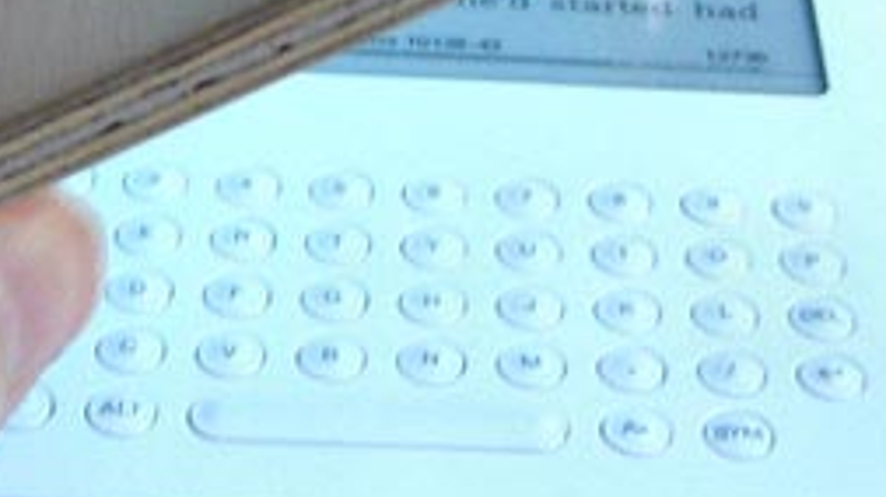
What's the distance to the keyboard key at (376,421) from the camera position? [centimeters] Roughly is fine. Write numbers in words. thirty-five centimetres
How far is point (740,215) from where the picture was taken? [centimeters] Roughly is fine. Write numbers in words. thirty-seven centimetres
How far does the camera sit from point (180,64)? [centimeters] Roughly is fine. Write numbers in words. thirty-one centimetres
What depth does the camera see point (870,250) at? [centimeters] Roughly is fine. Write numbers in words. thirty-seven centimetres
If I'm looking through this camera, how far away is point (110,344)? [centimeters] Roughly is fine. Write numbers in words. thirty-six centimetres
